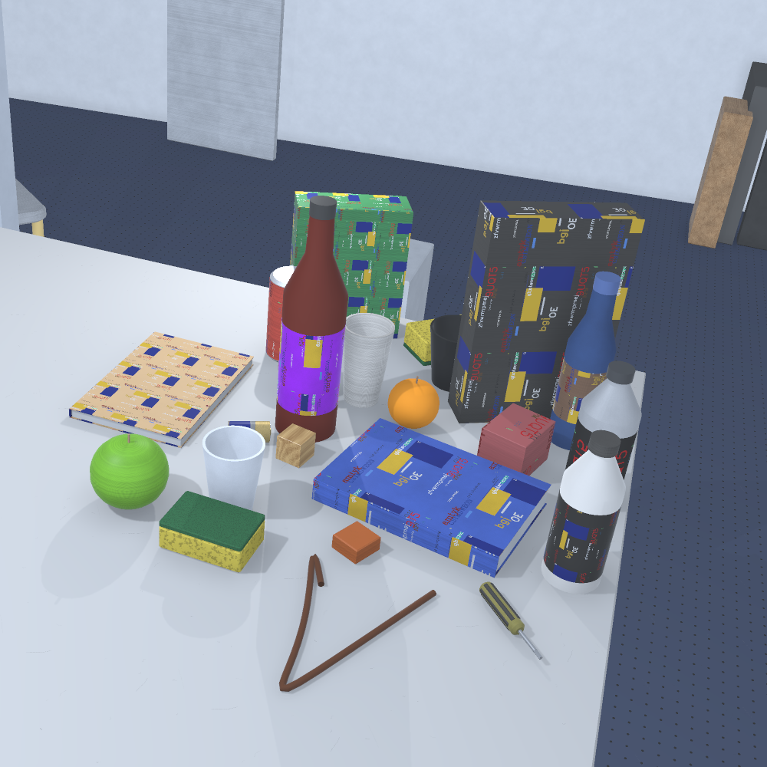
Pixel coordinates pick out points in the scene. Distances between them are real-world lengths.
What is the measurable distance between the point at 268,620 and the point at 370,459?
263 mm

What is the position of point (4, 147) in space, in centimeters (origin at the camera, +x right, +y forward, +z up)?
(-81.6, 225.4, 50.7)

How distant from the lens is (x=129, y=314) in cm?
151.7

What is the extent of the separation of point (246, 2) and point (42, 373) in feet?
10.653

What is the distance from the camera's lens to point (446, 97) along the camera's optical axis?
456.4cm

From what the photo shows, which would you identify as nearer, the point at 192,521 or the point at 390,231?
the point at 192,521

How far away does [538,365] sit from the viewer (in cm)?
133.8

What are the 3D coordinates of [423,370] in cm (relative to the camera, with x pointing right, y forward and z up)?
(5.6, 146.9, 1.9)

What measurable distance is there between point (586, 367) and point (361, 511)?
0.334 m

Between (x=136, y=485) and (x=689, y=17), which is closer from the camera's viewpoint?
(x=136, y=485)

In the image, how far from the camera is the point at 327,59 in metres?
4.564

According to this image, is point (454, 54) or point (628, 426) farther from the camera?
point (454, 54)

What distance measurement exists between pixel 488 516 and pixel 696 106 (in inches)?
146.61

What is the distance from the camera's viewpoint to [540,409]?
137.8 cm

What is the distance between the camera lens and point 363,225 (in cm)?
143.5

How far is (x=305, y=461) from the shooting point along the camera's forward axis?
4.099ft

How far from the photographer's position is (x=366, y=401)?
53.66 inches

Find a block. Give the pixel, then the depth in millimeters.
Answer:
[295, 446], 1227 millimeters
